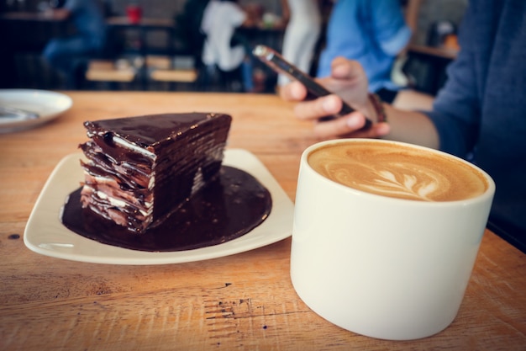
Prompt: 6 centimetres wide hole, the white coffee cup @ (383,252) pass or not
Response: no

